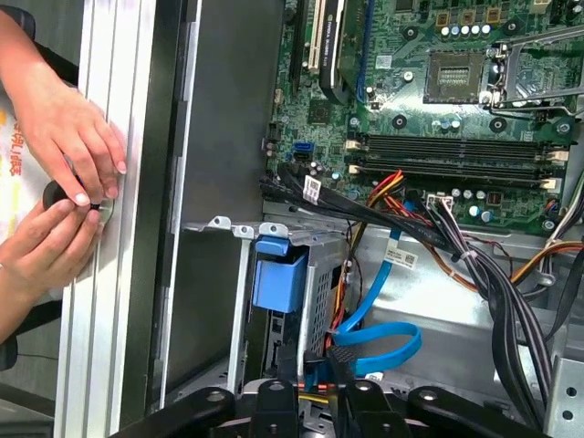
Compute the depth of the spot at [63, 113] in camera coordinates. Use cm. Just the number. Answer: 41.3
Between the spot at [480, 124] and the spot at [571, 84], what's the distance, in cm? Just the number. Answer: 6.3
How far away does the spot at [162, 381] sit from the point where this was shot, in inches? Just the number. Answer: 8.4
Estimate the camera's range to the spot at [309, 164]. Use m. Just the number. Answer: 0.334
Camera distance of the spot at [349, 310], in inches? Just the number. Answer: 12.4
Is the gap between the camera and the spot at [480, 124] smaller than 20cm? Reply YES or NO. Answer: NO
